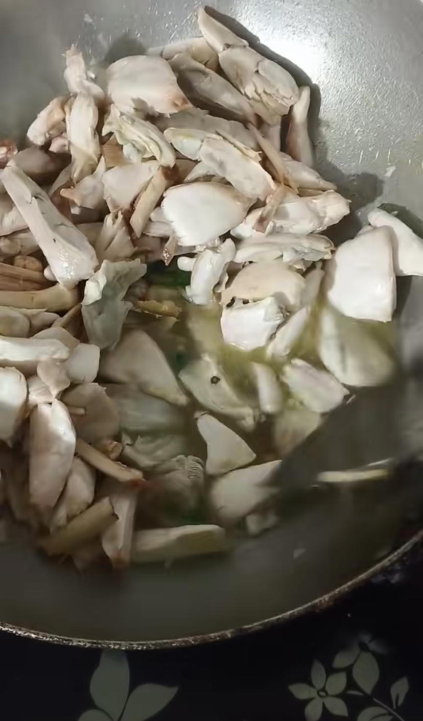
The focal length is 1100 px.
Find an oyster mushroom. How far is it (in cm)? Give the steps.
Location: (49, 453)
Edges: (45, 515), (55, 400)
Size in pixels = sqrt((55 - 45)^2 + (515 - 400)^2) = 115 px
Real size: about 5.6 cm
Depth = focal length * real size / size in pixels = 1100 * 5.6 / 115 = 53.6 cm
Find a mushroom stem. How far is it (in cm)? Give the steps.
Location: (80, 529)
Edges: (45, 551), (113, 507)
Size in pixels = sqrt((113 - 45)^2 + (551 - 507)^2) = 81 px
Real size: about 3.8 cm
Depth = focal length * real size / size in pixels = 1100 * 3.8 / 81 = 51.6 cm
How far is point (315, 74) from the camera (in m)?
0.595
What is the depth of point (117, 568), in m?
0.522
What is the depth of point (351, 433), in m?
0.569
